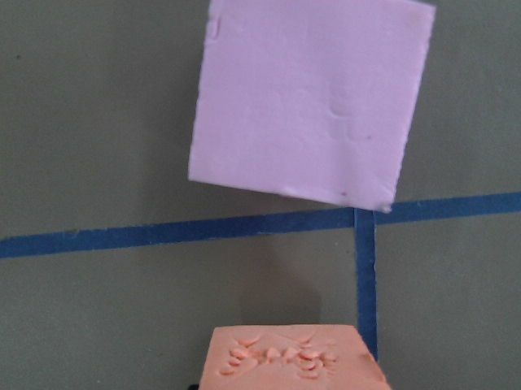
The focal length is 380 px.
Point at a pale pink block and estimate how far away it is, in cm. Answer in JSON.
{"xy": [310, 83], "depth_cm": 10.5}
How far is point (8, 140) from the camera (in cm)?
16.0
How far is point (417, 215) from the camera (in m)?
0.176
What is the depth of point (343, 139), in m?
0.108
